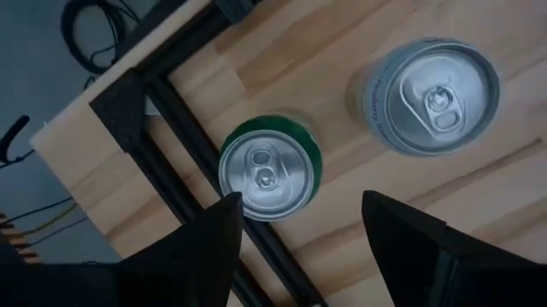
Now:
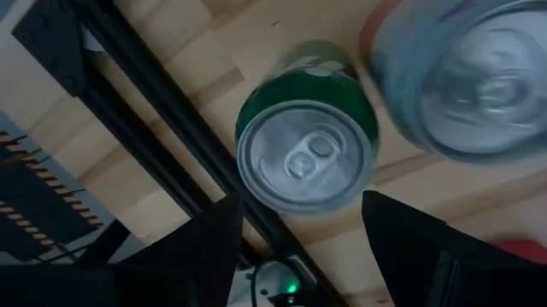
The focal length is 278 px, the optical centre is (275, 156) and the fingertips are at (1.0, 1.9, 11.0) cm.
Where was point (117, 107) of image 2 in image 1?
[160, 160]
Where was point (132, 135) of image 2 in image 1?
[170, 184]
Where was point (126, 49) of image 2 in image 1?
[178, 112]
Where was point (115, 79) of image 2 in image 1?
[161, 138]
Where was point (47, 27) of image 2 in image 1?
[118, 98]
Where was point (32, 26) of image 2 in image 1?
[106, 97]
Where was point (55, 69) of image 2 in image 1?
[115, 130]
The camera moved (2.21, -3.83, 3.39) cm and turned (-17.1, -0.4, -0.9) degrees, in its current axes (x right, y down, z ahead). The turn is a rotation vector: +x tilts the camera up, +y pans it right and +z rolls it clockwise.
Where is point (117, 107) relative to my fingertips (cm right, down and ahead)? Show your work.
Same point in image 1: (160, 160)
Lens distortion: small
Corrected for the turn = (160, 160) rotated by (17.1, 0.4, 0.9) degrees = (158, 73)
Parallax in x = 158 − 117 = 41 px
Pixels from centre = 158 − 275 = -117 px
Depth = (focal length × move right − pixels from centre × move ahead) ÷ parallax = (278 × 2.21 − (-117) × 3.39) ÷ 41 = (614.38 − (-396.63)) ÷ 41 = 1011.01 ÷ 41 = 24.7 cm
Right of the camera = (x − centre x) × depth ÷ focal length = (117 − 275) × 24.7 ÷ 278 = -14.0 cm
Down from the camera = (y − centre y) × depth ÷ focal length = (107 − 156) × 24.7 ÷ 278 = -4.4 cm
From the fingertips = (right, down, depth) − fingertips = (-14.0, -4.4, 24.7) − (1.0, 1.9, 11.0) = (-15.0, -6.3, 13.7) cm
Between the fingers? no
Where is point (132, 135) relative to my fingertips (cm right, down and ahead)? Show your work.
Same point in image 1: (170, 184)
Lens distortion: small
Corrected for the turn = (170, 184) rotated by (17.1, 0.4, 0.9) degrees = (171, 99)
Parallax in x = 171 − 132 = 39 px
Pixels from centre = 171 − 275 = -104 px
Depth = (focal length × move right − pixels from centre × move ahead) ÷ parallax = (278 × 2.21 − (-104) × 3.39) ÷ 39 = (614.38 − (-352.56)) ÷ 39 = 966.94 ÷ 39 = 24.8 cm
Right of the camera = (x − centre x) × depth ÷ focal length = (132 − 275) × 24.8 ÷ 278 = -12.8 cm
Down from the camera = (y − centre y) × depth ÷ focal length = (135 − 156) × 24.8 ÷ 278 = -1.9 cm
From the fingertips = (right, down, depth) − fingertips = (-12.8, -1.9, 24.8) − (1.0, 1.9, 11.0) = (-13.8, -3.8, 13.8) cm
Between the fingers? no
